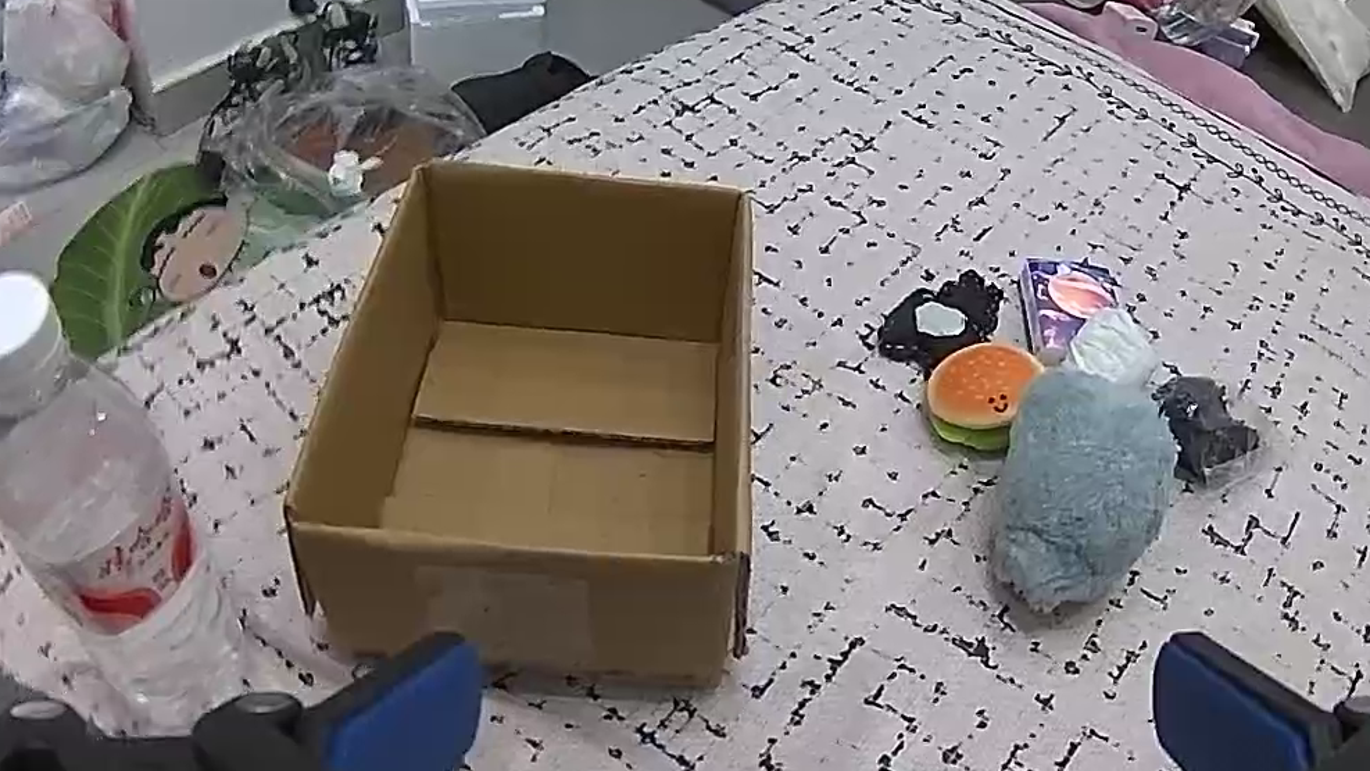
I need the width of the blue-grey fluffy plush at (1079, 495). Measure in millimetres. 68 mm
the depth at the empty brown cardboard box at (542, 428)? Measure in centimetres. 45.4 cm
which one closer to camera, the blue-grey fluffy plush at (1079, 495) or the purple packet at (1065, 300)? the blue-grey fluffy plush
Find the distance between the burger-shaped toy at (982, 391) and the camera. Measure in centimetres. 48.3 cm
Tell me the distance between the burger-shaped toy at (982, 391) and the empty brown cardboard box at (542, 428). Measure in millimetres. 204 mm
